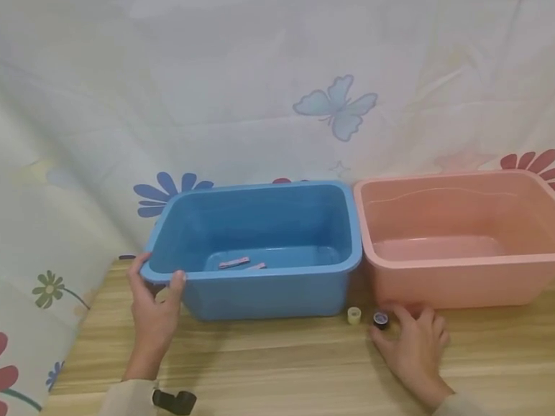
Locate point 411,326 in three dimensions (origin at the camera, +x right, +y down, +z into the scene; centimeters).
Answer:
(20.0, 19.6, 51.0)

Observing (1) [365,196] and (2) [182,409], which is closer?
(2) [182,409]

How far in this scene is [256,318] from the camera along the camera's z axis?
63.1cm

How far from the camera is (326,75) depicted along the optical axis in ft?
1.618

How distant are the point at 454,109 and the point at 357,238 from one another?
0.269m

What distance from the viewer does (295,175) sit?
0.638 meters

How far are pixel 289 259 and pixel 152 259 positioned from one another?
0.294 metres

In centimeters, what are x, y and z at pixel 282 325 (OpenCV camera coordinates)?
(0.8, 23.2, 62.2)

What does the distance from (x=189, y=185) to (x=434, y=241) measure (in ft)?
1.658

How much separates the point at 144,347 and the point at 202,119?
370 mm

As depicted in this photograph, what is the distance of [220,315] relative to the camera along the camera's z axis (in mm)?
619

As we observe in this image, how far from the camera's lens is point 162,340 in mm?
484

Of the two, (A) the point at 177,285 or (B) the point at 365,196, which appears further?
(B) the point at 365,196

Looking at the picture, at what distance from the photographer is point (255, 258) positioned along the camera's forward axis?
757 millimetres

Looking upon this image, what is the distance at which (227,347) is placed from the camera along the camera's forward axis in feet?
1.968

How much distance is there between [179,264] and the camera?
0.644 meters

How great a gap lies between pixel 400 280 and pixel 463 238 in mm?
236

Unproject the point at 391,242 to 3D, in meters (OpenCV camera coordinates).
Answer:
(0.241, 0.080, 0.730)

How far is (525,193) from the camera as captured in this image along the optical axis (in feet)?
1.967

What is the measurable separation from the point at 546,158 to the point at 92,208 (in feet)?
2.690
